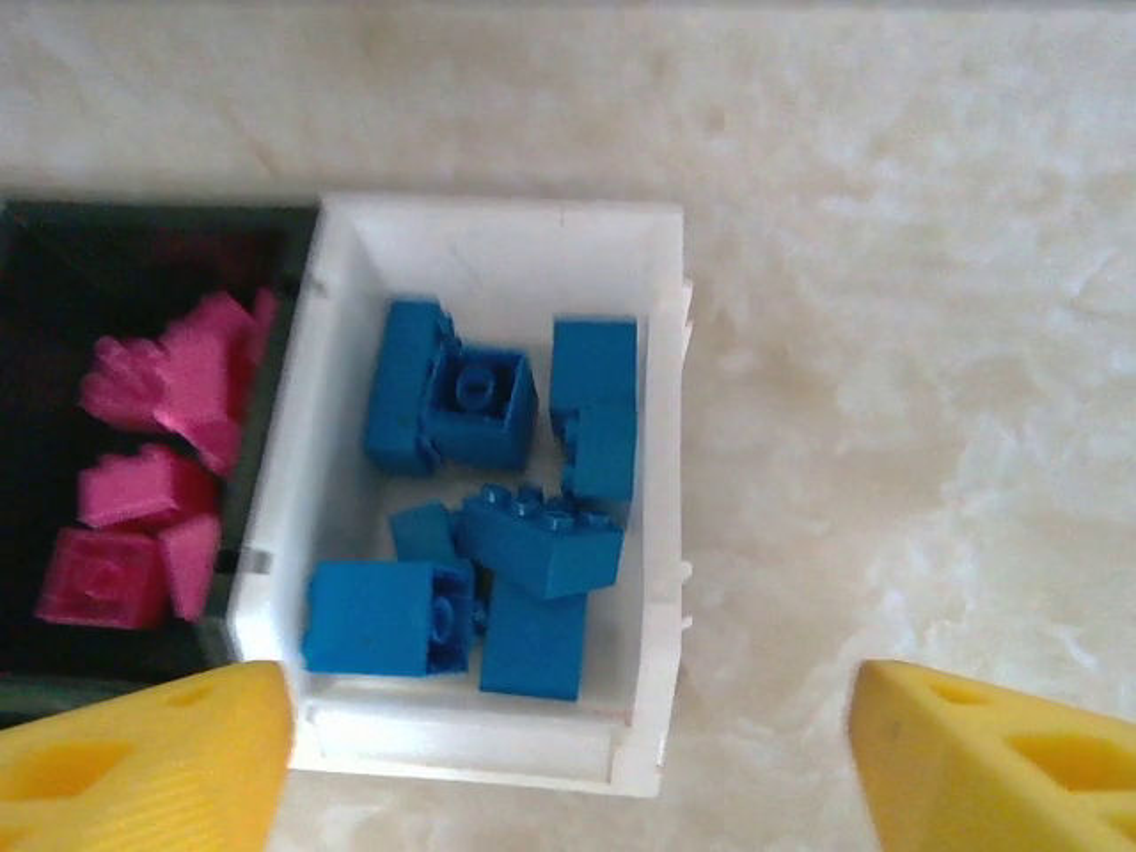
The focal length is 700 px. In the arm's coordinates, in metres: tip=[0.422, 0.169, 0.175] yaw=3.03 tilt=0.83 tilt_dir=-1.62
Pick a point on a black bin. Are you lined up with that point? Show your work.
Black bin: at (107, 231)
Spot straight below the gripper: (595, 703)
Offset right in the image ≈ -0.168 m
Offset up in the image ≈ 0.153 m
Image right, in the arm's axes = (cos(yaw), sin(yaw)) = (cos(3.03), sin(3.03)) = (-0.994, 0.111)
Image up, in the arm's axes = (-sin(yaw), cos(yaw)) = (-0.111, -0.994)
Move = offset right · image right + offset up · image up = -0.168 · (-0.994, 0.111) + 0.153 · (-0.111, -0.994) = (0.150, -0.171) m
New position = tip + move = (0.422, 0.169) + (0.150, -0.171) = (0.572, -0.002) m
Distance to move = √(0.150² + (-0.171)²) = 0.227 m
Lined up (within 0.02 m)? 0.227 ≥ 0.02, so no
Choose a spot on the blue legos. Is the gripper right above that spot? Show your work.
Blue legos: at (515, 533)
Spot straight below the gripper: (595, 703)
Offset right in the image ≈ -0.025 m
Offset up in the image ≈ 0.051 m
Image right, in the arm's axes = (cos(yaw), sin(yaw)) = (cos(3.03), sin(3.03)) = (-0.994, 0.111)
Image up, in the arm's axes = (-sin(yaw), cos(yaw)) = (-0.111, -0.994)
Move = offset right · image right + offset up · image up = -0.025 · (-0.994, 0.111) + 0.051 · (-0.111, -0.994) = (0.019, -0.053) m
New position = tip + move = (0.422, 0.169) + (0.019, -0.053) = (0.441, 0.116) m
Distance to move = √(0.019² + (-0.053)²) = 0.056 m
Lined up (within 0.02 m)? 0.056 ≥ 0.02, so no
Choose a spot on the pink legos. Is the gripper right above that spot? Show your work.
Pink legos: at (151, 480)
Spot straight below the gripper: (595, 703)
Offset right in the image ≈ -0.158 m
Offset up in the image ≈ 0.074 m
Image right, in the arm's axes = (cos(yaw), sin(yaw)) = (cos(3.03), sin(3.03)) = (-0.994, 0.111)
Image up, in the arm's axes = (-sin(yaw), cos(yaw)) = (-0.111, -0.994)
Move = offset right · image right + offset up · image up = -0.158 · (-0.994, 0.111) + 0.074 · (-0.111, -0.994) = (0.149, -0.091) m
New position = tip + move = (0.422, 0.169) + (0.149, -0.091) = (0.571, 0.078) m
Distance to move = √(0.149² + (-0.091)²) = 0.175 m
Lined up (within 0.02 m)? 0.175 ≥ 0.02, so no
